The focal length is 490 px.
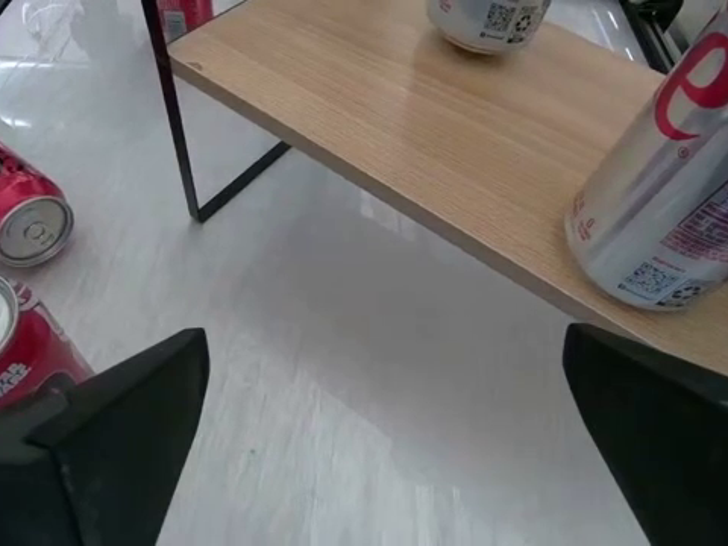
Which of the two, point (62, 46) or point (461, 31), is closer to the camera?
point (461, 31)

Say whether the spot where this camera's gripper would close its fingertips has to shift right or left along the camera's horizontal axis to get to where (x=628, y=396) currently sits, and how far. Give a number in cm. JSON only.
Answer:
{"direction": "right", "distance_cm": 4.2}

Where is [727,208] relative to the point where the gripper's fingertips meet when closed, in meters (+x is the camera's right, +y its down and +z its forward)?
(0.107, -0.039, 0.048)

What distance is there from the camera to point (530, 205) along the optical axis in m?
0.236

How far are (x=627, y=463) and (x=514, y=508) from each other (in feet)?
0.782

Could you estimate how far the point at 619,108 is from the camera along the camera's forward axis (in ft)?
0.947

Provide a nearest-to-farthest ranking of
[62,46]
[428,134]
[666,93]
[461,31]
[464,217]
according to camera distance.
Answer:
[666,93] < [464,217] < [428,134] < [461,31] < [62,46]

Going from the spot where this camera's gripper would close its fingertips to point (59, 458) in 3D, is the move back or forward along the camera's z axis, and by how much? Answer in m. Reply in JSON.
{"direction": "back", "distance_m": 0.054}

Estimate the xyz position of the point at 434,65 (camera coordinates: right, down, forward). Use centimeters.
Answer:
(4.0, -11.9, 28.6)

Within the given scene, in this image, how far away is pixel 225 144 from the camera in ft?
1.413

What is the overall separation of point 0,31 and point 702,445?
2.083ft

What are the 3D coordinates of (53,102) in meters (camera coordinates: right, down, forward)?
(-0.281, -0.154, 0.432)

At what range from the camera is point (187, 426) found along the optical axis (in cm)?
9.3

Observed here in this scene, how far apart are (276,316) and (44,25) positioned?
416 mm

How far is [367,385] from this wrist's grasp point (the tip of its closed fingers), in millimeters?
227

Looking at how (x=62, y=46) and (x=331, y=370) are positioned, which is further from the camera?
(x=62, y=46)

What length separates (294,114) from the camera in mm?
247

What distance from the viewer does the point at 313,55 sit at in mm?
275

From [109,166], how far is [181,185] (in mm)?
63

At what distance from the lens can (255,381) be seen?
32.0cm

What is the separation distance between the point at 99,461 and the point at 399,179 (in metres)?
0.190

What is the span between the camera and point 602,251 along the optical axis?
19.8 centimetres

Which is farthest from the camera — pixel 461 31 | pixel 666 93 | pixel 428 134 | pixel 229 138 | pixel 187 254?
pixel 229 138

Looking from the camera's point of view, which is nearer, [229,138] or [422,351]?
[422,351]

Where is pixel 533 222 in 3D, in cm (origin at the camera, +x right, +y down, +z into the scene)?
(7.7, -2.3, 23.0)

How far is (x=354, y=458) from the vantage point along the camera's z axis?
0.991 ft

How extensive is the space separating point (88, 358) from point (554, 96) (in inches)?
12.92
